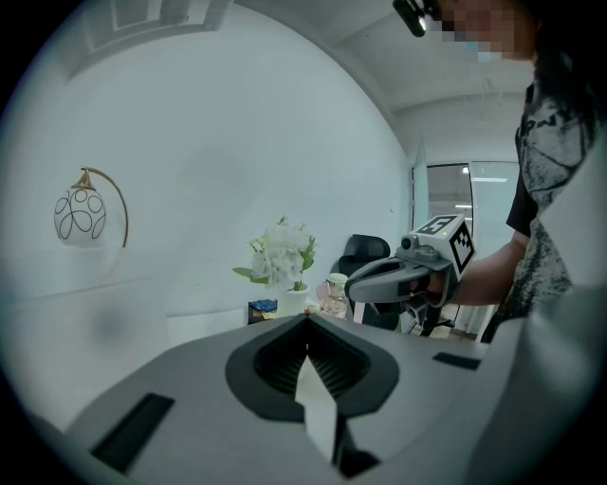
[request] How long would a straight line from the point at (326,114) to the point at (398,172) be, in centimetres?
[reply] Close to 131.5 centimetres.
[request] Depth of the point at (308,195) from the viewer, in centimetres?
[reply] Estimated at 63.2 centimetres.
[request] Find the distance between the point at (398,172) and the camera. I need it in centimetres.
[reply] That's 146.8 centimetres.
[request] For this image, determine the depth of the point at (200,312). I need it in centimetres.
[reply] The depth is 39.0 centimetres.
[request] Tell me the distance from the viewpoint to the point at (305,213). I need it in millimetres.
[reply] 632 millimetres from the camera.
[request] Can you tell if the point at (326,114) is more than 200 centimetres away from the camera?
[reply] Nope
